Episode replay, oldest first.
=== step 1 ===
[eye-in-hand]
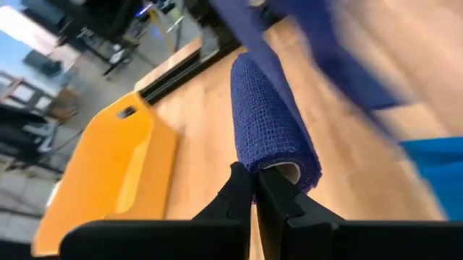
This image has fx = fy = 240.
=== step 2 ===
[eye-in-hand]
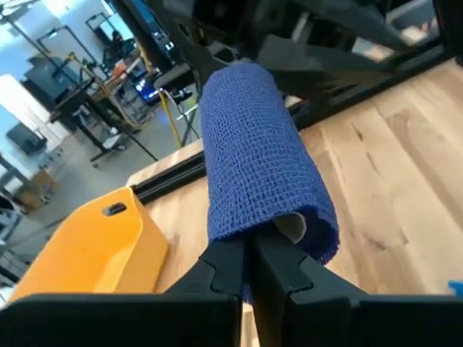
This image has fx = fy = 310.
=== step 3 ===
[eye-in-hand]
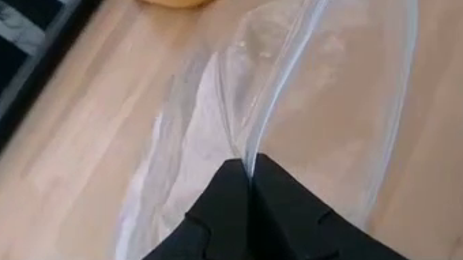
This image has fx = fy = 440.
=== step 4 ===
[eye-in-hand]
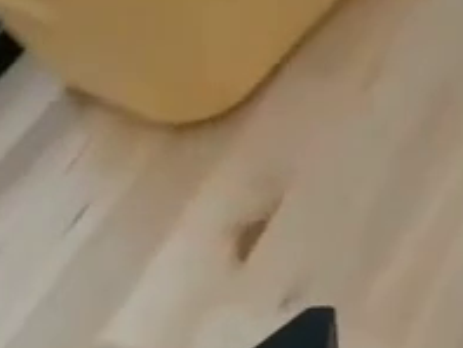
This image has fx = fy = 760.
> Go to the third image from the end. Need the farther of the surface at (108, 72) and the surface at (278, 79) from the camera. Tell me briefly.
The surface at (108, 72), it's more distant.
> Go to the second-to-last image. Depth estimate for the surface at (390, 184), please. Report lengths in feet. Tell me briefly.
0.5 feet from the camera.
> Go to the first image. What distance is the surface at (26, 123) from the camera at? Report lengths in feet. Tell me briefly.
8.7 feet, roughly.
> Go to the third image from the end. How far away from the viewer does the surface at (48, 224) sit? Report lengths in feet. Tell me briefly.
That's 11.5 feet.
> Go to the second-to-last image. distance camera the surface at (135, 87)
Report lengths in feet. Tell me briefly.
1.0 feet or so.
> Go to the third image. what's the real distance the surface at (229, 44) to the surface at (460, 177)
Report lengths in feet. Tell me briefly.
roughly 0.5 feet
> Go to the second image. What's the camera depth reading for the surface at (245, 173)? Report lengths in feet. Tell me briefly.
0.3 feet or so.
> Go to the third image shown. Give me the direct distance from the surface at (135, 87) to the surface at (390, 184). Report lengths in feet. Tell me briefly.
0.6 feet or so.
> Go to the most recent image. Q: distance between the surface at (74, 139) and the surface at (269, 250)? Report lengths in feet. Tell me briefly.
Just about 0.5 feet.
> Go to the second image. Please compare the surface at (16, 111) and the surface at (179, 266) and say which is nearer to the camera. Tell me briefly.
That would be the surface at (179, 266).
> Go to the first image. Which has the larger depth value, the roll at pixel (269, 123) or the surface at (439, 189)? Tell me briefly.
The surface at (439, 189) sits farther back.
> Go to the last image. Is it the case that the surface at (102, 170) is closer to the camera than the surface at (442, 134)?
no
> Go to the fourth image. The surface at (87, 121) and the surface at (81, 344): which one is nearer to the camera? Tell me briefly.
The surface at (81, 344) is nearer.
